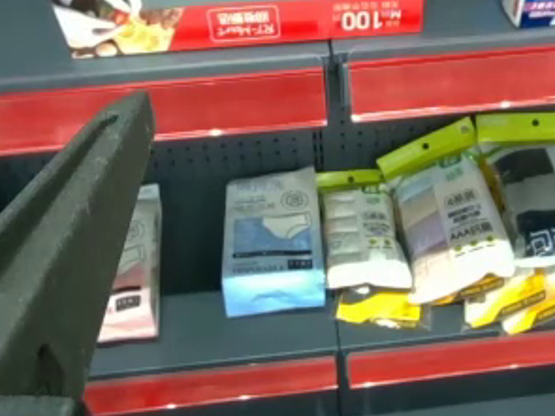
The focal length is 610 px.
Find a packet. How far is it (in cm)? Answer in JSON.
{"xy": [459, 247], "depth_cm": 77.2}
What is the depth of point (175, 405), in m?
0.733
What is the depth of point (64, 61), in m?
0.413
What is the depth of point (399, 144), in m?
0.877
